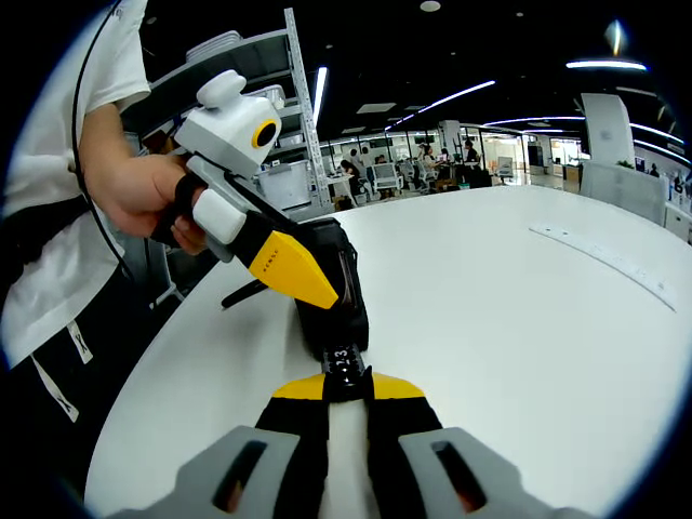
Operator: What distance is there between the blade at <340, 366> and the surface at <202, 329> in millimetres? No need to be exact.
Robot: 181 millimetres
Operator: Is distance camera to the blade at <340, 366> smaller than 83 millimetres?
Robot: Nope
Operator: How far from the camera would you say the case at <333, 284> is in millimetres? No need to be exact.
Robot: 139 millimetres
